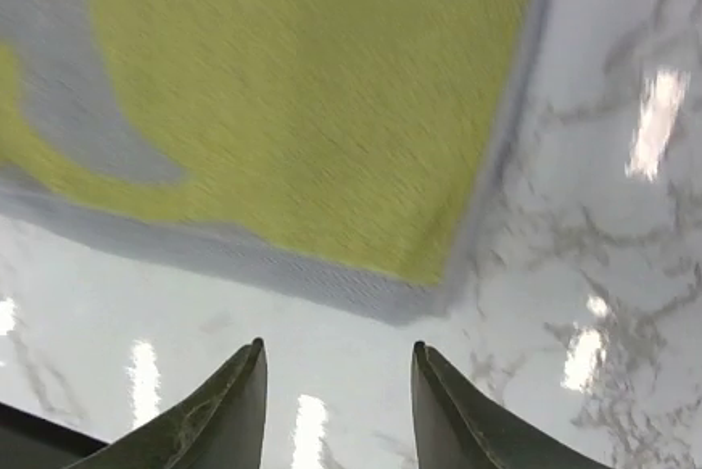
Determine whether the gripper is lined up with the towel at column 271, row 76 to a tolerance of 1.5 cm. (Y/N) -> N
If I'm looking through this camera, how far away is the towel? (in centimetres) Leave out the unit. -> 19.2
